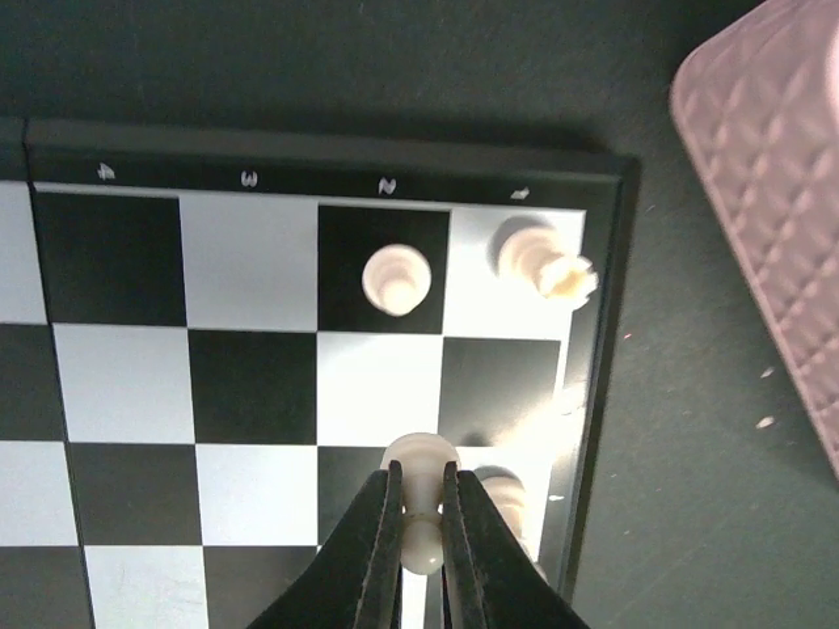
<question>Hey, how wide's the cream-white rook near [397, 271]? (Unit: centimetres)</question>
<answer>1.6</answer>
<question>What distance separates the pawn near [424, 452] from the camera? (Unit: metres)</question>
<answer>0.093</answer>
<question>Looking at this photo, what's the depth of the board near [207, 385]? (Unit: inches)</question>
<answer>5.1</answer>
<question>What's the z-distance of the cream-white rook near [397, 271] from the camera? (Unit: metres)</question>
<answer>0.118</answer>
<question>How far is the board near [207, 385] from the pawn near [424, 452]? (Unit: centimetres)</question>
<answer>6.6</answer>
